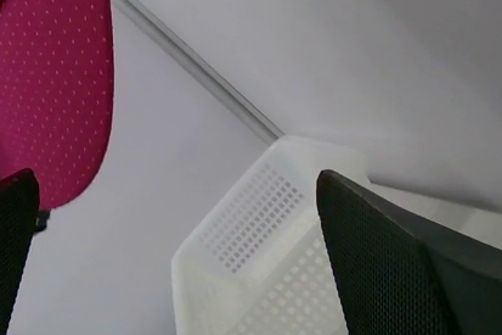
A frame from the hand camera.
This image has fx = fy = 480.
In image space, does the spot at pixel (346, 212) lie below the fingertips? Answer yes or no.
Yes
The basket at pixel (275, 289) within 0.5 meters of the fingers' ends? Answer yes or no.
Yes
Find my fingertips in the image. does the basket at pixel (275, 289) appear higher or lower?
Lower
